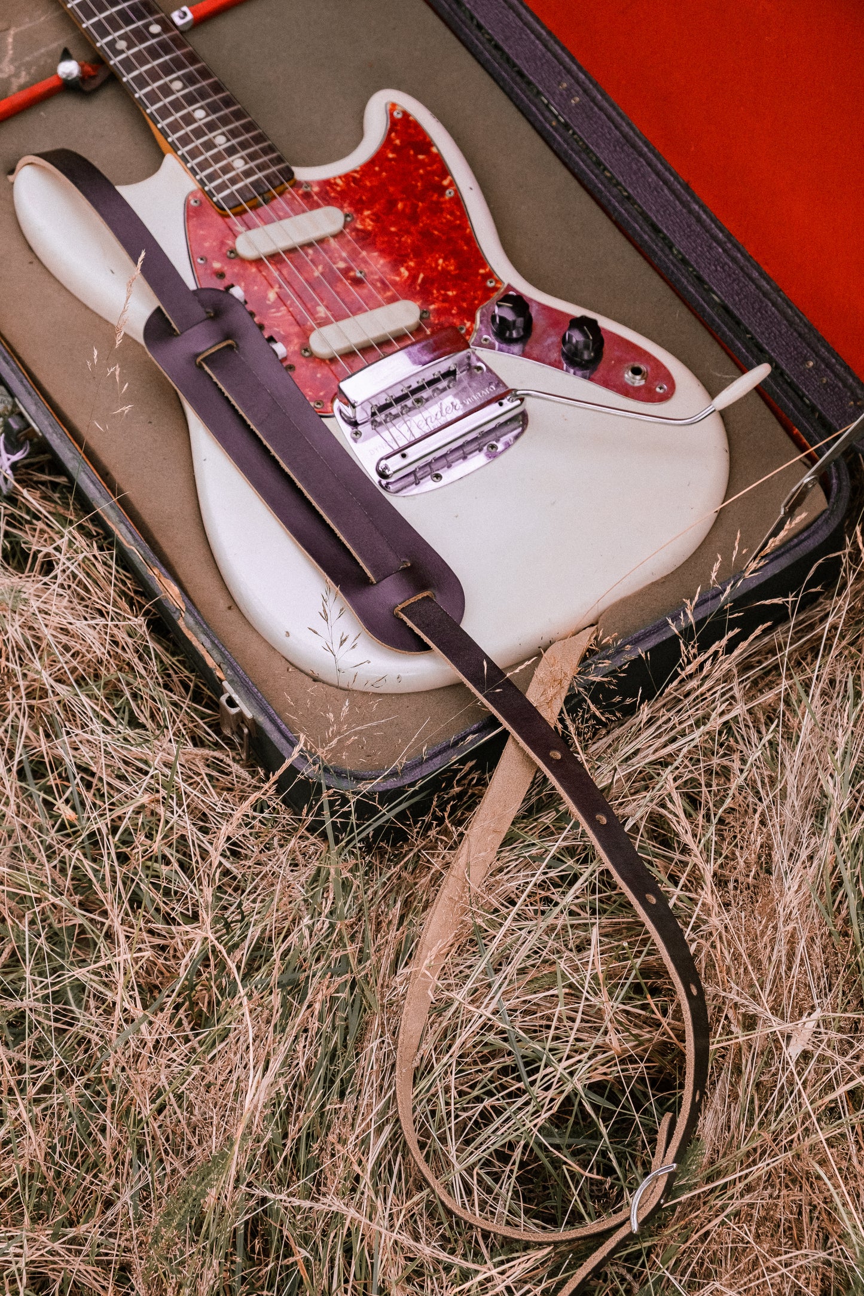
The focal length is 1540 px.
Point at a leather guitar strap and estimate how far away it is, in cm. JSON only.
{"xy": [408, 624], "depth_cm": 76.8}
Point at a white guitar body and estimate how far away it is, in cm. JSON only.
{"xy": [481, 521], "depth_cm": 82.0}
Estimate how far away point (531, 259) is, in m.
0.92
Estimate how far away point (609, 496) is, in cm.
83.1
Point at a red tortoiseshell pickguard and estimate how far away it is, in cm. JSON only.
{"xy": [376, 267], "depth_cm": 88.6}
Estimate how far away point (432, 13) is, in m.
0.97
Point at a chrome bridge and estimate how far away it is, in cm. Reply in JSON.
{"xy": [429, 414], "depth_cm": 83.0}
